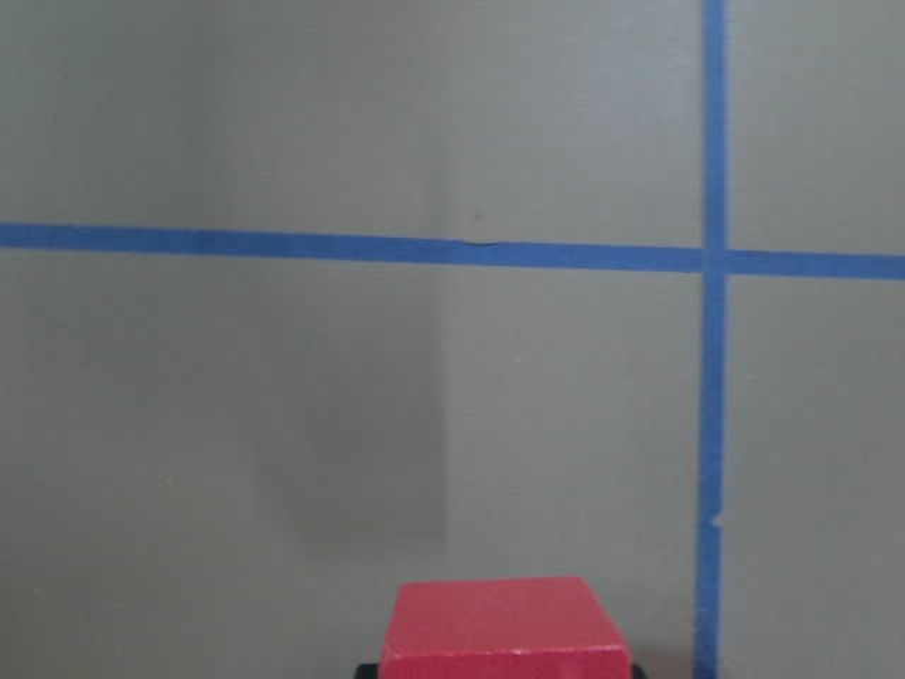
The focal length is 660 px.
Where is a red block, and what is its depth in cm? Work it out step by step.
Location: (532, 628)
Edge pixels: (389, 628), (615, 628)
Span in the image = 615 - 389 = 226 px
Actual span ≈ 5.1 cm
Depth = focal length × actual span / span in the image = 660 × 5.1 / 226 = 14.9 cm
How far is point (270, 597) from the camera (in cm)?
25.5
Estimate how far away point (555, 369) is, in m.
0.262
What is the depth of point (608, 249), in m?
0.265
